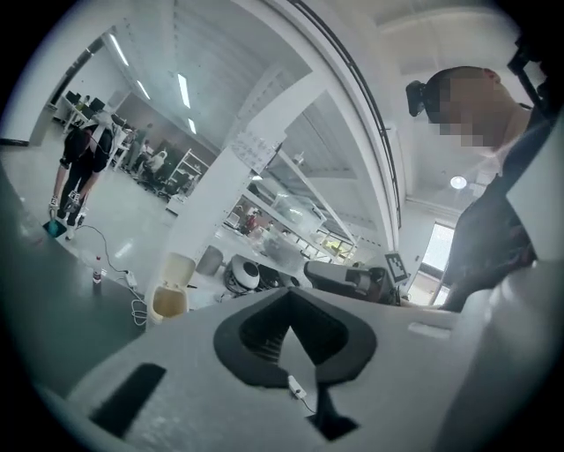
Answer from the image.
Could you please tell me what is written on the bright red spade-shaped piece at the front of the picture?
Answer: The spade-shaped piece at the front is black rather than red, and no writing can be seen on it.
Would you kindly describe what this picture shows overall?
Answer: A fisheye view of a bright indoor workspace shows a pale surface with a black spade-shaped piece in front, a person with a blurred face on the right, and another person standing on the left near desks and chairs.
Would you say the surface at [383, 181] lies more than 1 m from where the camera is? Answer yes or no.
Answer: Yes.
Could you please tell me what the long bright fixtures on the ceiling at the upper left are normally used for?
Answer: Lighting the room
